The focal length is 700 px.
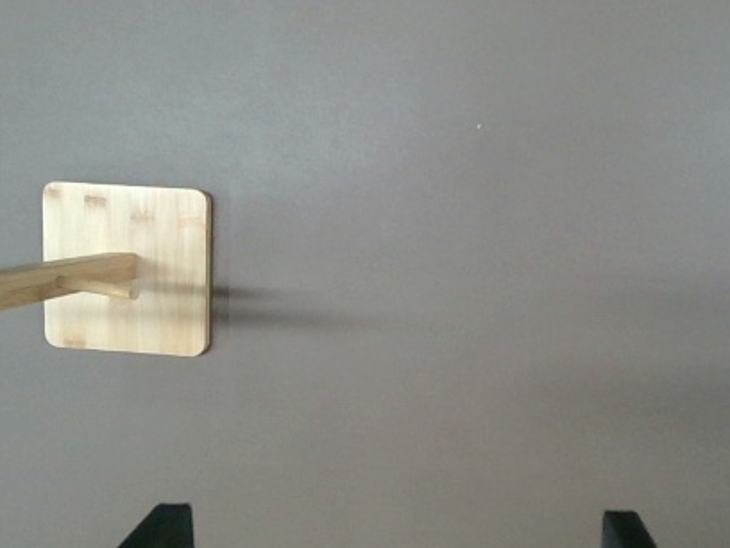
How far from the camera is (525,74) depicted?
620 millimetres

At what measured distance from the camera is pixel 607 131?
61.4 cm

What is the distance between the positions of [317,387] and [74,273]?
0.786 ft

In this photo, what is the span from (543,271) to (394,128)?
0.627 feet

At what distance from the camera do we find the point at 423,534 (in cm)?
67.9

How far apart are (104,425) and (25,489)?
111mm

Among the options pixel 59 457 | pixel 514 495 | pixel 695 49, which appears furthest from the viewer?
pixel 59 457

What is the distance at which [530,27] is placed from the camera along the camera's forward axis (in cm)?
61.6

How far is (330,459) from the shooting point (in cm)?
68.6

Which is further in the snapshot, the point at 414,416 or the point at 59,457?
the point at 59,457

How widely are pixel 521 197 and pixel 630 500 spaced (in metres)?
0.312

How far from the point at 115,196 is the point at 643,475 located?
569 millimetres

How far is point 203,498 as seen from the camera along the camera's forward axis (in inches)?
27.97

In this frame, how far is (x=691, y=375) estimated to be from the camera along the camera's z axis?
24.54 inches

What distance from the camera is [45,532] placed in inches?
29.15

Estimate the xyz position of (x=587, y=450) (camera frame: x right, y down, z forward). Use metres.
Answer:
(0.215, 0.170, 0.646)

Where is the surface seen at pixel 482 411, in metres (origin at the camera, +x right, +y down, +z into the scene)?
(0.113, 0.132, 0.658)

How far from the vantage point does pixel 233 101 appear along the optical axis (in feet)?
2.179

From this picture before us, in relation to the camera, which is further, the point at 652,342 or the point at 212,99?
the point at 212,99

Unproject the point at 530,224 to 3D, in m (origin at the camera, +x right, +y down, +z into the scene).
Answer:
(0.154, -0.046, 0.633)

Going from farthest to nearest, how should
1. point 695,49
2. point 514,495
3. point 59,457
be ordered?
1. point 59,457
2. point 514,495
3. point 695,49

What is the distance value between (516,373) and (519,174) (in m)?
0.187
